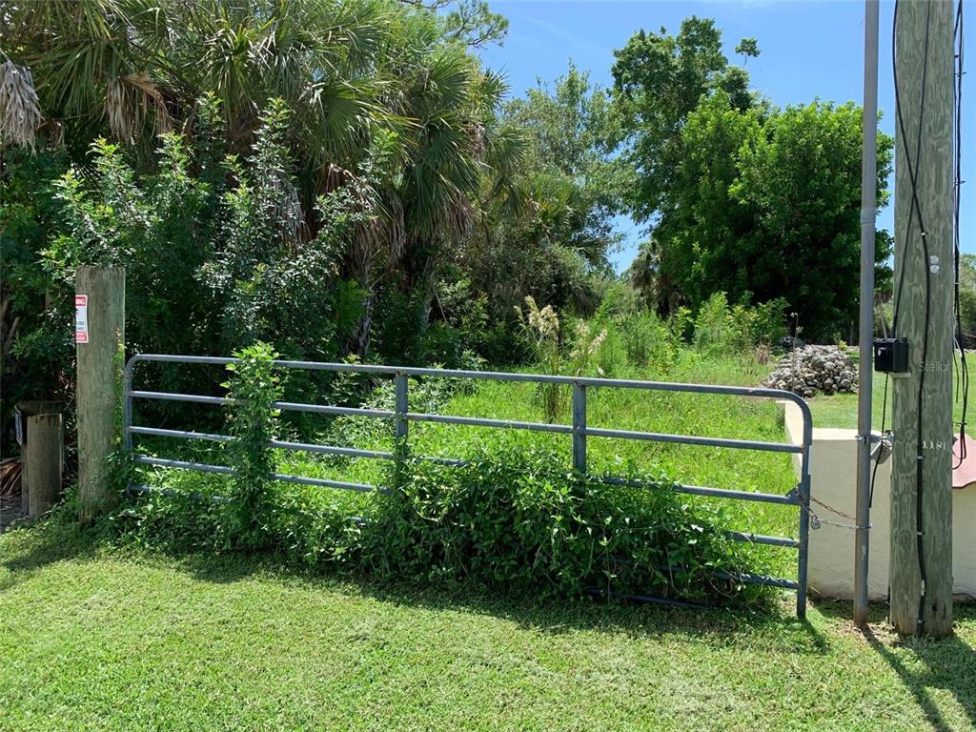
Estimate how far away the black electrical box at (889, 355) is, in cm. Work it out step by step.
Opposite edges: (873, 355), (909, 355)
Actual span ≈ 18.3 cm
Span in pixels = 909 − 873 = 36 px
Focal length ≈ 790 px
Depth = focal length × actual span ÷ span in pixels = 790 × 18.3 ÷ 36 = 401.6 cm
